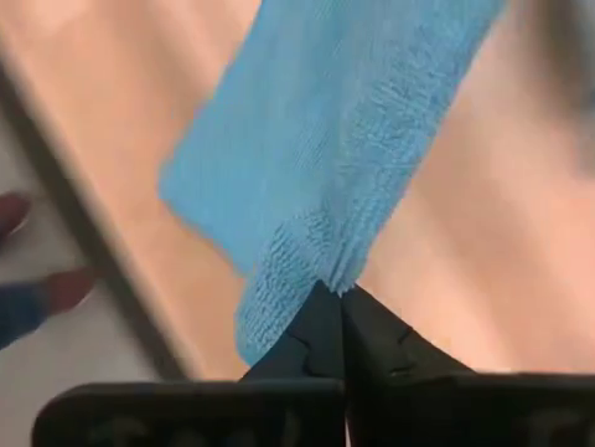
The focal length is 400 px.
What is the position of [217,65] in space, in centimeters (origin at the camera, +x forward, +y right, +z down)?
(19.3, -3.9, -7.6)

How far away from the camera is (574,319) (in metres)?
0.19

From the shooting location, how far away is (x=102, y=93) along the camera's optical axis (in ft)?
0.65

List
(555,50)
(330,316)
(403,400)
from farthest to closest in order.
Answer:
(555,50) → (330,316) → (403,400)

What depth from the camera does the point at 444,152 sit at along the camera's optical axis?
0.619 ft

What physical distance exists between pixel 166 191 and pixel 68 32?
0.304ft

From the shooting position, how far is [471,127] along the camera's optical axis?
0.19m

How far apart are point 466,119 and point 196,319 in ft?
0.54

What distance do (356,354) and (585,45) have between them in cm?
18.9

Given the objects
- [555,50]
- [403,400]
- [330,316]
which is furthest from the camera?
[555,50]

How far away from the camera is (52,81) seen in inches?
7.86

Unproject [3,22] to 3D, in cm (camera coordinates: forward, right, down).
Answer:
(19.9, -14.8, -10.1)

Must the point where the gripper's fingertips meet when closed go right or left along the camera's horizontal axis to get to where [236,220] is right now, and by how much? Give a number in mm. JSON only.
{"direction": "left", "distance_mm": 39}

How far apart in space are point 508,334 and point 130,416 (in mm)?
200

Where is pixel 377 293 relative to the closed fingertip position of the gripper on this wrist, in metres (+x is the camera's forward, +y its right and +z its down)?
(0.088, 0.029, 0.015)

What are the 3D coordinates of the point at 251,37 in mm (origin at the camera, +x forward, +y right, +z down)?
(189, -22, -87)

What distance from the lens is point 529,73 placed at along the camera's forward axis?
183 mm

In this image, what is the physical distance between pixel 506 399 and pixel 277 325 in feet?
0.26

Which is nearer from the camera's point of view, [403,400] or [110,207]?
[403,400]

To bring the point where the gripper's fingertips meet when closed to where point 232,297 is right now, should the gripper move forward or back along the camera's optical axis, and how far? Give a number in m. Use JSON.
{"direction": "forward", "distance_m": 0.093}

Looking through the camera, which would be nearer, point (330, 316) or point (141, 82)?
point (330, 316)

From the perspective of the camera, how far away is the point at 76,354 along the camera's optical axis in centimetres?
111.1

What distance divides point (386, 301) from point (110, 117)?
164mm

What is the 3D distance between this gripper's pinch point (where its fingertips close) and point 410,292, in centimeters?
9.8

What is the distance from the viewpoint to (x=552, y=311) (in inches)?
7.53

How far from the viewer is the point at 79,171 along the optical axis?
0.20 metres
